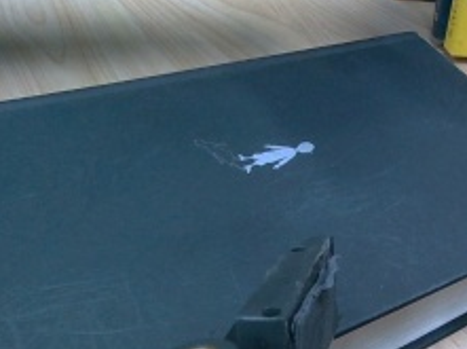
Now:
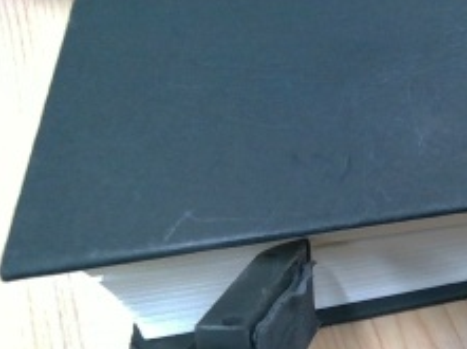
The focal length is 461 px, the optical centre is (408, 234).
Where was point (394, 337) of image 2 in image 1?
out of view
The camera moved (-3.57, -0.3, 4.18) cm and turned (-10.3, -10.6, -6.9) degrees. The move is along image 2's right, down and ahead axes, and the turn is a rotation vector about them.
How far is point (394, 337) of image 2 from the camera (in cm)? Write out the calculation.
In image 1: out of view, so can't triangulate
Depth by eye ≈ 11.6 cm
